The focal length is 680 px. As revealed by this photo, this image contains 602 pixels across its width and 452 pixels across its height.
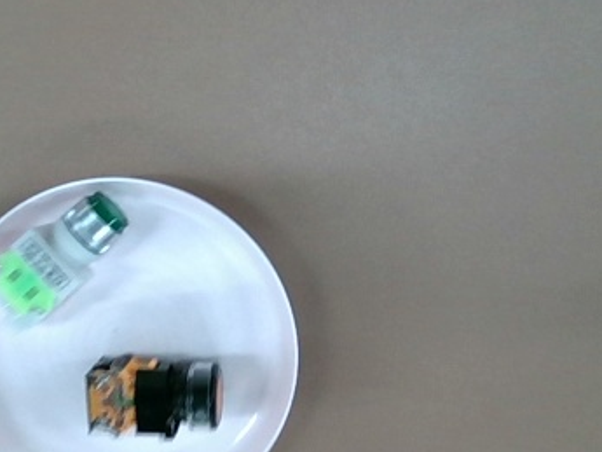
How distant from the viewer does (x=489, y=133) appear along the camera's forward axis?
35.4cm

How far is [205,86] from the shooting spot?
34.4 cm

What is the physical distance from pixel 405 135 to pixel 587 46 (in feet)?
0.327

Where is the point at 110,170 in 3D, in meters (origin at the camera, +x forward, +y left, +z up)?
(0.348, 0.099, 0.029)

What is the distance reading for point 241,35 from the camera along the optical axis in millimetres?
342

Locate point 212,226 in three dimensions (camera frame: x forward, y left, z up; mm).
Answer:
(349, 47, 0)

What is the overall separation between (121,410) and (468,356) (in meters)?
0.186

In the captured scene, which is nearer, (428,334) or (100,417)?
(100,417)

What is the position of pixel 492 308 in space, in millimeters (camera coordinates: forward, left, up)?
(366, -102, -44)

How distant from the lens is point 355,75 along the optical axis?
1.141 feet

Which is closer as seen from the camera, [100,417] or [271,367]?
[100,417]

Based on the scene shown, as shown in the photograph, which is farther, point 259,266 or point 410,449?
point 410,449

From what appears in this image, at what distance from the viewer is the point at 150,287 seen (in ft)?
1.166

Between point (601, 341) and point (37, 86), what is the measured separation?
0.326 m

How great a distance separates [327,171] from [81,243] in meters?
0.129

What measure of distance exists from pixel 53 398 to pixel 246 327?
115 mm

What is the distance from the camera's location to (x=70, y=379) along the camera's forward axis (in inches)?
14.13

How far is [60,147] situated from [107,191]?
36 mm

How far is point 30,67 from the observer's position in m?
0.339

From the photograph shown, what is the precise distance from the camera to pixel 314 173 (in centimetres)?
35.3

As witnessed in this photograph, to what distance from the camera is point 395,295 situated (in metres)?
0.363
